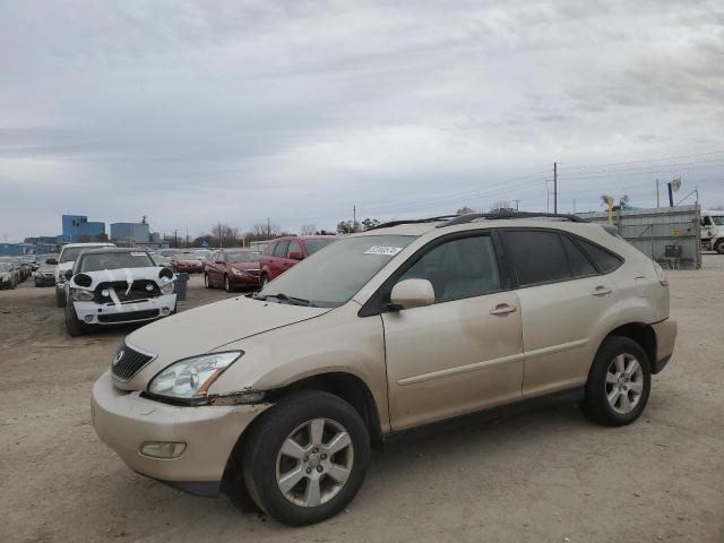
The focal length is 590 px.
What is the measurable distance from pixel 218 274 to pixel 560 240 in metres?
16.3

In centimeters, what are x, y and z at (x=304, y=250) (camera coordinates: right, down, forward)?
(-146, -53, 1498)

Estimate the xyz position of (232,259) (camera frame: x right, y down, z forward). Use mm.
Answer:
(-4184, -384, 18953)

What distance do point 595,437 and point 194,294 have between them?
15.5 meters

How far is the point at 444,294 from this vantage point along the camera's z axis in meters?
3.80

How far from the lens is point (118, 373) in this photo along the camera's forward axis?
3426mm

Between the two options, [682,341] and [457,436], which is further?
[682,341]

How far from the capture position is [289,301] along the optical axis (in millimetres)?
3873

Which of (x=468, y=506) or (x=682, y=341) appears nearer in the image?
(x=468, y=506)

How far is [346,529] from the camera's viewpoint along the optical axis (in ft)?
10.2

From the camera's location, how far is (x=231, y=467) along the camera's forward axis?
311 cm

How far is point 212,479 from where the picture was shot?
9.64ft

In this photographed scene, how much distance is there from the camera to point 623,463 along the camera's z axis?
3871 millimetres

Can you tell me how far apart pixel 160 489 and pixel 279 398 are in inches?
48.9

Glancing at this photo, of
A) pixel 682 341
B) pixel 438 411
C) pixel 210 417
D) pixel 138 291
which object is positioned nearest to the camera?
pixel 210 417

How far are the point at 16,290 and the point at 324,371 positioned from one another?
26.1 m

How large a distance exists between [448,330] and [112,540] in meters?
2.20

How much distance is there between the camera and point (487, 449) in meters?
4.16

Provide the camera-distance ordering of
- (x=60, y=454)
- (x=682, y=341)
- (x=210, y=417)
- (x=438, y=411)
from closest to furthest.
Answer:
1. (x=210, y=417)
2. (x=438, y=411)
3. (x=60, y=454)
4. (x=682, y=341)

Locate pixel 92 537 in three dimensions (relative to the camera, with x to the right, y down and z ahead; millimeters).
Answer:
(-1435, 1417, 3121)

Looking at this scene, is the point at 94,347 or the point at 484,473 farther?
the point at 94,347

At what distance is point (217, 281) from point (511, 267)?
1678 centimetres

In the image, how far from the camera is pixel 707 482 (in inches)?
140
